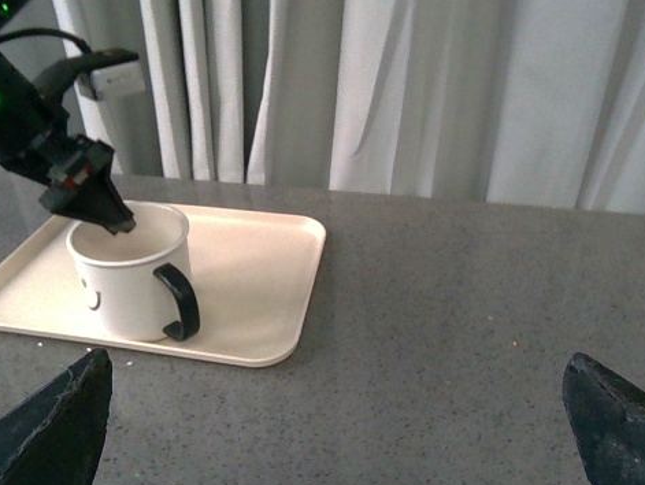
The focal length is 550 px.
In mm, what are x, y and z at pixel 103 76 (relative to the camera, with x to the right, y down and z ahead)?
(-154, -117, 373)

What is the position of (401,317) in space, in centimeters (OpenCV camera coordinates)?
(6.9, 6.6, 48.5)

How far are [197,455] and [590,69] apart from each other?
0.504m

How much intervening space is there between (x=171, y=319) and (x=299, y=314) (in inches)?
4.37

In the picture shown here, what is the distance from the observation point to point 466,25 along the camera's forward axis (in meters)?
0.561

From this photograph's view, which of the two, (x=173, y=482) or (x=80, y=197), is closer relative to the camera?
(x=173, y=482)

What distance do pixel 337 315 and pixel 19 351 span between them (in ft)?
0.879

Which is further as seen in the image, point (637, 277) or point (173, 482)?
point (637, 277)

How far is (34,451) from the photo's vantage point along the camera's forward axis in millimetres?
71

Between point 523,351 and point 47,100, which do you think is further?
point 523,351

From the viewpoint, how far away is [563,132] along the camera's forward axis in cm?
59.5

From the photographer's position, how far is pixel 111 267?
1.283ft

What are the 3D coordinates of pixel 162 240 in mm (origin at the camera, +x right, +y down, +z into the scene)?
(-142, -2, 474)

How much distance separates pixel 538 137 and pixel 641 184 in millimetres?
128

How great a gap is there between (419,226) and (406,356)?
8.47 inches

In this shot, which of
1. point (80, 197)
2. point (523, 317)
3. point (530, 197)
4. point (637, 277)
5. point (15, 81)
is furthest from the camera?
point (530, 197)

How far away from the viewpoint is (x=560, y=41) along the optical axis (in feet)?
1.777

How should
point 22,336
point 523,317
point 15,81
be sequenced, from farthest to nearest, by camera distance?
point 523,317, point 22,336, point 15,81

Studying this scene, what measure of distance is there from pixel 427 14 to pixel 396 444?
402 mm

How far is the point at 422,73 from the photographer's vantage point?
0.581 metres

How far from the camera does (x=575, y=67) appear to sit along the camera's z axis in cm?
55.2

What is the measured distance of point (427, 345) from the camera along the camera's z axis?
0.453 meters

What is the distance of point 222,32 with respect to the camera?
0.592 metres
